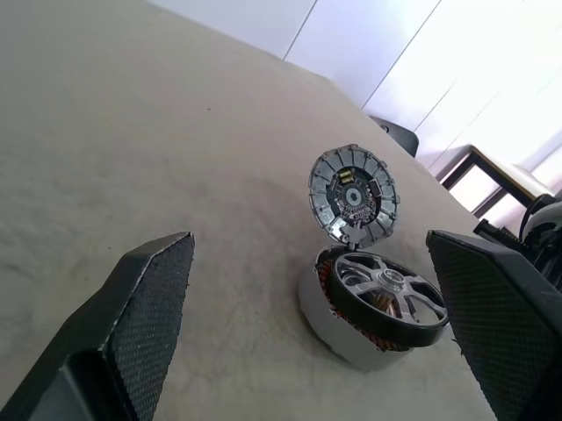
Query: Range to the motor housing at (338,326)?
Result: 20.3 centimeters, roughly.
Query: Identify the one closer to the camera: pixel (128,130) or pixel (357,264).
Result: Pixel (357,264), it seems.
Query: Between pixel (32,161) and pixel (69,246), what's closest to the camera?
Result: Pretty sure it's pixel (69,246).
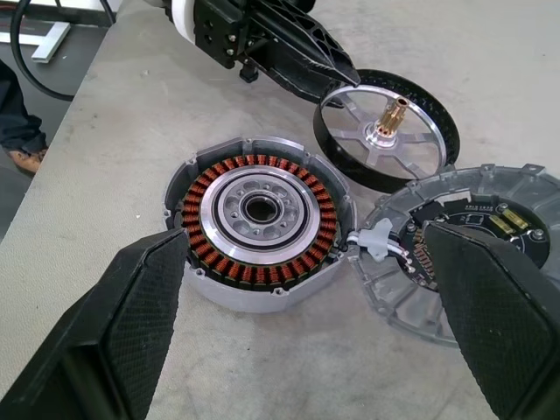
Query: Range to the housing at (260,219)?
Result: 17.2 centimeters, roughly.
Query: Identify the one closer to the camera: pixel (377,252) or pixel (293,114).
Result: Pixel (377,252), it seems.
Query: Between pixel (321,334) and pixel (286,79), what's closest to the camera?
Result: Pretty sure it's pixel (321,334).
